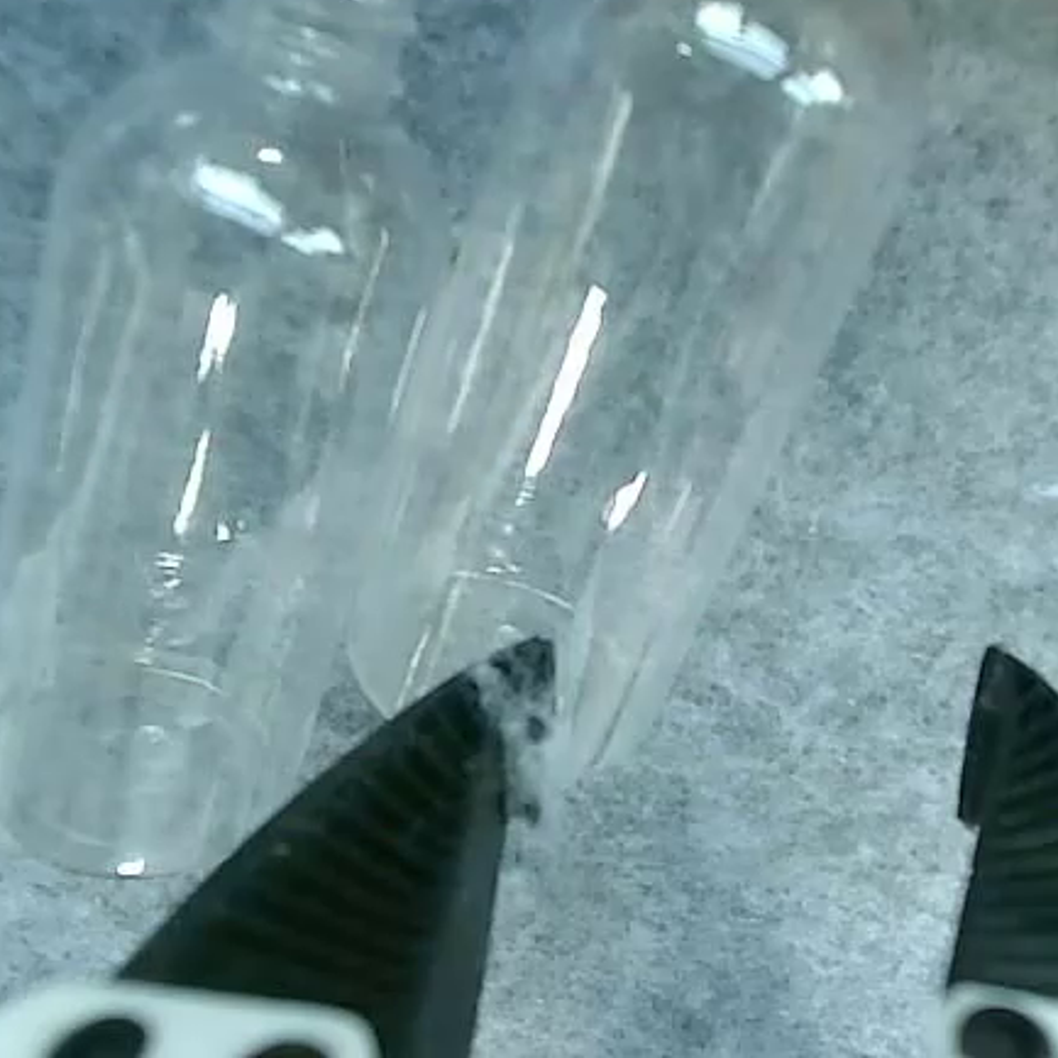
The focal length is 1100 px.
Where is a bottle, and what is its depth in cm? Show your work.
Location: (250, 245)
Opposite edges: (33, 354), (374, 449)
Apparent size = sqrt((374 - 33)**2 + (449 - 354)**2) = 354 px
Actual size ~ 4.7 cm
Depth = focal length * actual size / apparent size = 1100 * 4.7 / 354 = 14.6 cm
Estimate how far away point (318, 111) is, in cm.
13.7
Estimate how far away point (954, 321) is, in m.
0.145
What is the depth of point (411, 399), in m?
0.151
